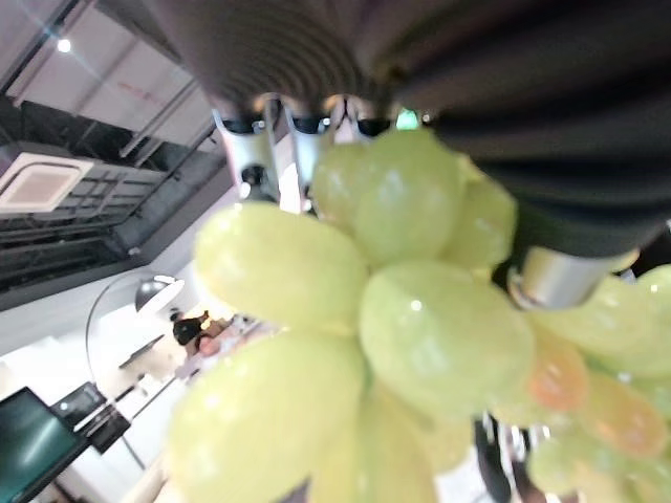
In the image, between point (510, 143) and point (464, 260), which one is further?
point (464, 260)

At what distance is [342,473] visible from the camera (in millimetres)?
80

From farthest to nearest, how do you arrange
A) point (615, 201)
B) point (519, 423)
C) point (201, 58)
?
point (519, 423) > point (201, 58) > point (615, 201)

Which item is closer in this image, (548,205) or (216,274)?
(548,205)

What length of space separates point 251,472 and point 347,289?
47 mm

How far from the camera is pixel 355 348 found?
0.281 feet

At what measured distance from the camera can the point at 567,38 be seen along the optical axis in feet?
0.131

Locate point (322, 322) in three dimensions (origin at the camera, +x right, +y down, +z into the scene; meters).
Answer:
(-0.006, 0.014, 0.085)

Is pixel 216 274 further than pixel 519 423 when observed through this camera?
No

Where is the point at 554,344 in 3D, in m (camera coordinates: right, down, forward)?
(0.061, 0.022, 0.095)

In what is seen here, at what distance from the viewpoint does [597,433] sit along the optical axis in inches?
3.85

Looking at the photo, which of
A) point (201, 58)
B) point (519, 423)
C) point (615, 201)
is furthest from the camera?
point (519, 423)

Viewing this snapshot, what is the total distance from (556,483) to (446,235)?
107 millimetres

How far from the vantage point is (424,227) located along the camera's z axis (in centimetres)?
7.8

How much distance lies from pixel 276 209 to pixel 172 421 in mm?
61

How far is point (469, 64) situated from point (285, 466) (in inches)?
3.40

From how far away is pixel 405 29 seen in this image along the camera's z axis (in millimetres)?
51

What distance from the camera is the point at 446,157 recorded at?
76 mm

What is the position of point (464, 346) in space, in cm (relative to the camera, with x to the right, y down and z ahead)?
(2.5, 1.6, 6.9)

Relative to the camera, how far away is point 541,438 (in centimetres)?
11.8

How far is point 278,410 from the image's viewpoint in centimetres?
7.6

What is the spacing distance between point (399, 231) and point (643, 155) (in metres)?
0.045
